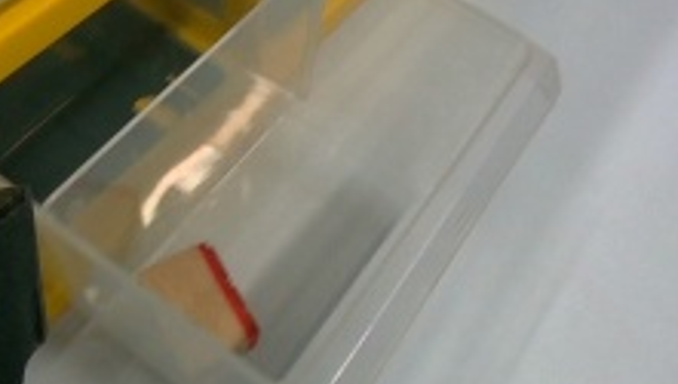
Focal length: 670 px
What distance is point (673, 93) from the camera at in inches? Roughly is fine. approximately 13 in
I need to know: is point (375, 348) nearer the camera than point (216, 72) is? yes
Camera distance of point (427, 308) in inches? Roughly is fine. approximately 10 in
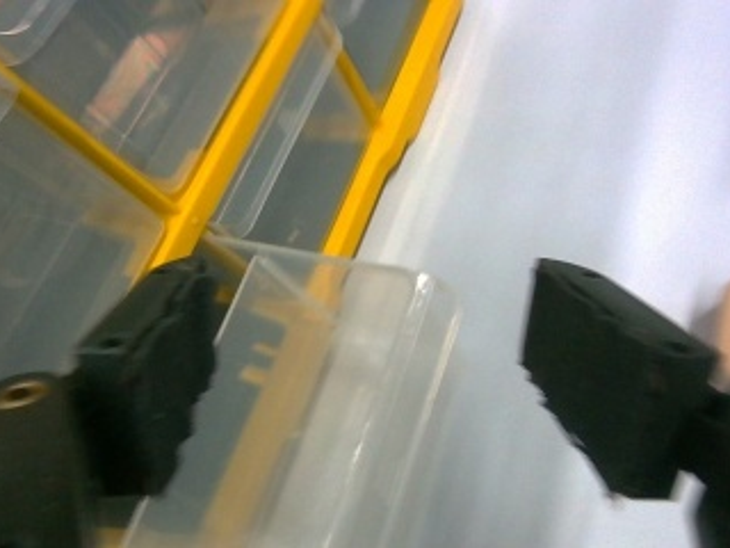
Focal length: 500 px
What distance is point (10, 170) from the camera at in inches? Roughly is fine. approximately 5 in
I need to know: is point (601, 291) nearer the camera than point (701, 158) is? yes
Camera distance of point (272, 49) in inches? Roughly is fine. approximately 8 in
